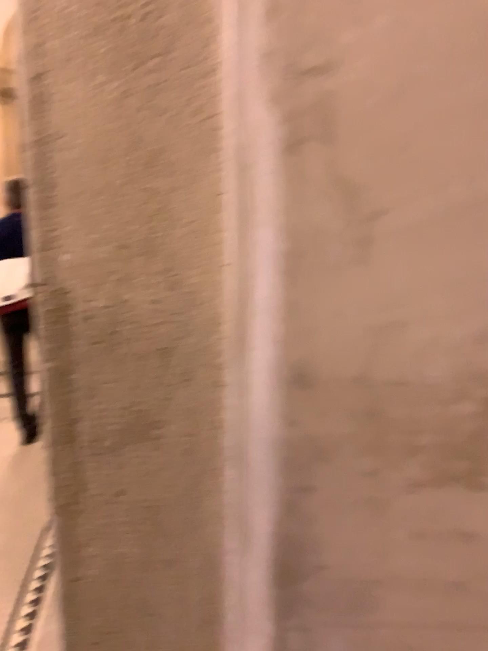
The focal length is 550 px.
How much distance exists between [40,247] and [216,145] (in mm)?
173

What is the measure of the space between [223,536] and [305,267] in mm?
289

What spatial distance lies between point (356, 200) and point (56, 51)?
260 mm

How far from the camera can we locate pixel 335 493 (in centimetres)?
41

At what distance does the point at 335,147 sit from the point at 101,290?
8.8 inches

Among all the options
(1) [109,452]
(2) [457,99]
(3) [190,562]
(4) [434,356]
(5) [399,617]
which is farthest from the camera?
(3) [190,562]

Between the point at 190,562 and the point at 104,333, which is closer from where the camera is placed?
the point at 104,333

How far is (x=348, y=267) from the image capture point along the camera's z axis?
379 millimetres

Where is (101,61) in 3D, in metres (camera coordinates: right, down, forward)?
(-0.11, -0.20, 0.43)

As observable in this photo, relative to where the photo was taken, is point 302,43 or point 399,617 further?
point 399,617

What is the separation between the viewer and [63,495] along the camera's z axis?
494mm

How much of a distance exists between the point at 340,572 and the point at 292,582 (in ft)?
0.13

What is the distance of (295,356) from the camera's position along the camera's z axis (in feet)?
1.31

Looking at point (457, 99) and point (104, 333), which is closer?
point (457, 99)

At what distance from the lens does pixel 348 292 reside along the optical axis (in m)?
0.38

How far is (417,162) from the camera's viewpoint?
0.36 metres

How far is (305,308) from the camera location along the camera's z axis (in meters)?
0.39

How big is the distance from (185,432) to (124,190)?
0.22 meters

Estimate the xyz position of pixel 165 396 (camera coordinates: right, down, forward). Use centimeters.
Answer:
(-7, 7, 49)

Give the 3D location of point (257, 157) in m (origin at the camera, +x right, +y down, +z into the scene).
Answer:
(0.01, -0.12, 0.38)

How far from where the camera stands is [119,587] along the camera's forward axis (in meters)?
0.52

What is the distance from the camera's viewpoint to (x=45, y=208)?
0.46 metres

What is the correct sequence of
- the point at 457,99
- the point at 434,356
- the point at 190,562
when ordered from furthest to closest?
the point at 190,562
the point at 434,356
the point at 457,99
